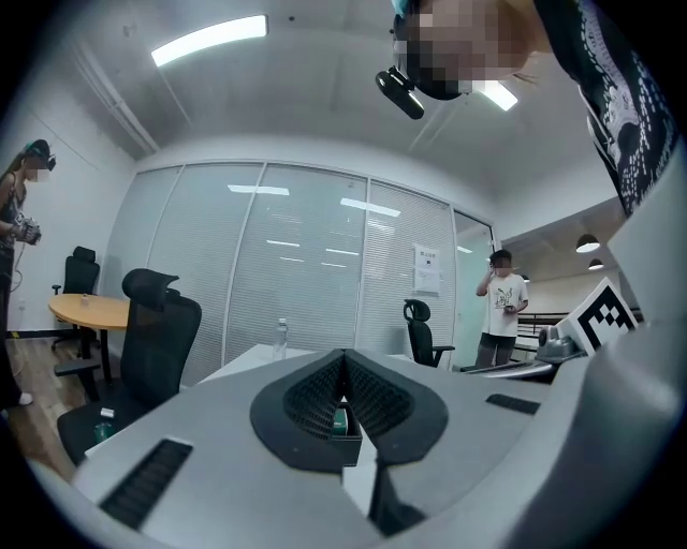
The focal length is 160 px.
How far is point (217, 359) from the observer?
3.489 ft

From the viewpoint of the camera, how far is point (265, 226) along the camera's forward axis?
1301 mm

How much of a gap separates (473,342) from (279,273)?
7.251ft

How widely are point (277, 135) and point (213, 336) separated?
2202 mm

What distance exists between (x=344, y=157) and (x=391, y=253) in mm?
1188

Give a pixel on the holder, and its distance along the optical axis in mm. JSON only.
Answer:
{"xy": [341, 421], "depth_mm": 268}

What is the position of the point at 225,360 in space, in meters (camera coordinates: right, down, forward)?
(-0.955, 0.720, 1.073)

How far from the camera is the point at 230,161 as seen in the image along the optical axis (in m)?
1.32

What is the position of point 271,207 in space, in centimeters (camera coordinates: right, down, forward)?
(-63.9, -60.0, 133.5)

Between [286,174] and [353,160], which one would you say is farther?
[353,160]

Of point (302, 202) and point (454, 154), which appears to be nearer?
point (302, 202)

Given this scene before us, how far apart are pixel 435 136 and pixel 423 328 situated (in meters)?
2.47

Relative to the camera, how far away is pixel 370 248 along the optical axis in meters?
1.42

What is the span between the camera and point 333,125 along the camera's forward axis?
160.7 cm

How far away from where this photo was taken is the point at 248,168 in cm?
136.5

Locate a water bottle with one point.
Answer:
[281, 332]

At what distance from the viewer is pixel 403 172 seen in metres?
1.65

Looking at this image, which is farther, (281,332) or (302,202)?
(302,202)

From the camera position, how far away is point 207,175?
1282 mm
